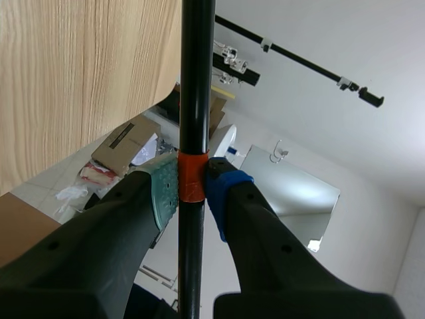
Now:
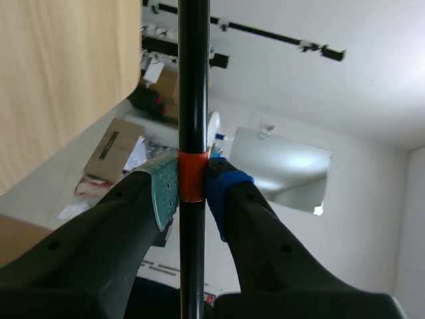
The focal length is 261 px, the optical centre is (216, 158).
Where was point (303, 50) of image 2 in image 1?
[341, 87]
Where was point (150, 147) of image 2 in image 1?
[161, 146]
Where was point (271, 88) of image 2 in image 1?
[293, 114]
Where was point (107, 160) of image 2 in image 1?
[117, 150]
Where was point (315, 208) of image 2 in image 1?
[311, 241]
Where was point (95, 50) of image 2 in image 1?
[141, 51]
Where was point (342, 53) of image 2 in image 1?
[380, 99]
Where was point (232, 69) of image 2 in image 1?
[260, 88]
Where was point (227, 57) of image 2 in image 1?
[258, 75]
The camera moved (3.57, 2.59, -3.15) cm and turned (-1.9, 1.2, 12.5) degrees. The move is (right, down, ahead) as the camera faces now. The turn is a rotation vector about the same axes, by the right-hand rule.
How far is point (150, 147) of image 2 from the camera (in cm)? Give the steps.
Same point in image 1: (161, 146)
Lens distortion: small
Without the rotation = (161, 146) rotated by (1.9, -1.2, -12.5) degrees = (153, 150)
Disparity in x = 153 - 150 = 3 px, too small to triangulate
Estimated depth ≈ 221.7 cm
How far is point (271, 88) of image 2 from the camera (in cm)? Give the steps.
Same point in image 1: (293, 114)
Lens distortion: small
Without the rotation = (293, 114) rotated by (1.9, -1.2, -12.5) degrees = (275, 90)
Disparity in x = 275 - 271 = 4 px, too small to triangulate
Estimated depth ≈ 211.9 cm
